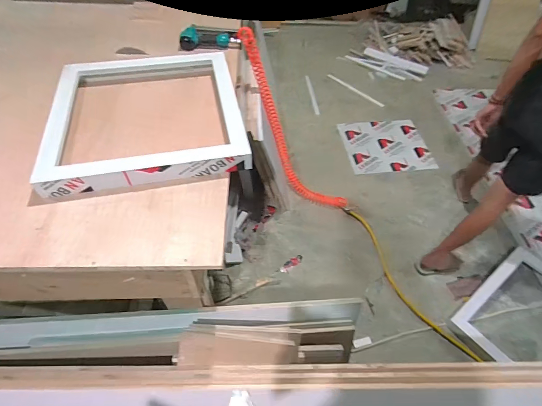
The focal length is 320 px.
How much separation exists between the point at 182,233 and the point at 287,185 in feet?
3.898

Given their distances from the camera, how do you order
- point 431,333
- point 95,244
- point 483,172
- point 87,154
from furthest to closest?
point 483,172 → point 431,333 → point 87,154 → point 95,244

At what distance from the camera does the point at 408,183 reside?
6.348 ft

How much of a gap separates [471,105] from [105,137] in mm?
2492

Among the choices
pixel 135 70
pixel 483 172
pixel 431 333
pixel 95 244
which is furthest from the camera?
pixel 483 172

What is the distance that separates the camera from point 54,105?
38.23 inches

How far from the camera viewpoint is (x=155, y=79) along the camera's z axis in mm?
1168

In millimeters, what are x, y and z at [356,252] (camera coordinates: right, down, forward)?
(457, 264, 1731)

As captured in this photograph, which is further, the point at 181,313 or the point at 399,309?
the point at 399,309

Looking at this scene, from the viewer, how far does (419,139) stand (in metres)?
2.179

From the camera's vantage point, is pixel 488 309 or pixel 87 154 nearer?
pixel 87 154

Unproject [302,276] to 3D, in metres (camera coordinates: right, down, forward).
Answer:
(0.155, 0.368, 1.600)

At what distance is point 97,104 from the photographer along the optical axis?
3.508 ft

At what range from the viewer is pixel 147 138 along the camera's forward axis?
1017 millimetres

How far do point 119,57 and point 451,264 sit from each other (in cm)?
172.8

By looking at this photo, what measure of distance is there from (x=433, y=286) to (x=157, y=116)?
145.2 centimetres

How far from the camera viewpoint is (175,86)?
3.806ft

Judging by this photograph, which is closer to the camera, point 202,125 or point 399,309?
point 202,125

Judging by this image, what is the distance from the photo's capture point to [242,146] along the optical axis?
90.6 centimetres

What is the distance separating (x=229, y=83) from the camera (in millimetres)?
1076

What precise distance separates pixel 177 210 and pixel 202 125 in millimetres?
348

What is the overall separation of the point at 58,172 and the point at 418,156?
6.605 ft

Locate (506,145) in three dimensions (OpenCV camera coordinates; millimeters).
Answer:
(977, -239, 1335)
